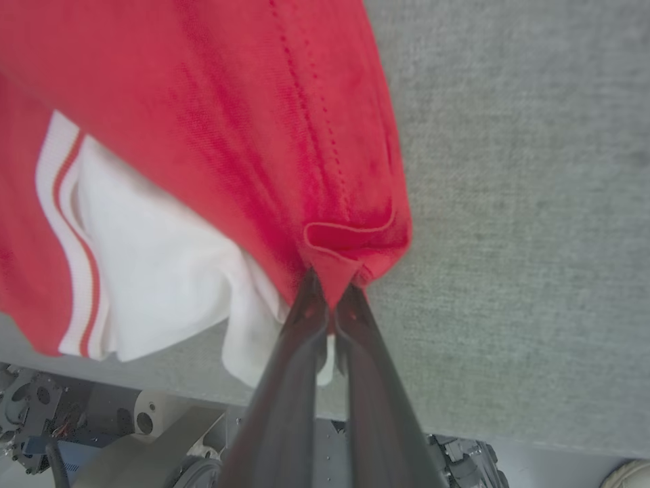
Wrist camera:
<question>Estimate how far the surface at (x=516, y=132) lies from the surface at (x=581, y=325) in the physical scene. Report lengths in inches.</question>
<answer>2.1 inches</answer>
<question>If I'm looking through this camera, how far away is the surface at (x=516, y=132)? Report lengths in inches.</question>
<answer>3.1 inches</answer>
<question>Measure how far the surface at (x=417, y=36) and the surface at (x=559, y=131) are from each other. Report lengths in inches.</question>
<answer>1.6 inches</answer>
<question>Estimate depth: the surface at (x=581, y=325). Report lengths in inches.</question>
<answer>3.5 inches</answer>
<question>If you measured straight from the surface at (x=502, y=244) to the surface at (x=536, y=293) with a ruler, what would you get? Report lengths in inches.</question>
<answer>0.6 inches</answer>
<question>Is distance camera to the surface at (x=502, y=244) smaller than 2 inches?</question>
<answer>no</answer>
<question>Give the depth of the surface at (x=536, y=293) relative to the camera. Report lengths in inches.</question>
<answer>3.5 inches</answer>
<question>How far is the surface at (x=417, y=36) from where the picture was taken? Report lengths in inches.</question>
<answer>3.0 inches</answer>
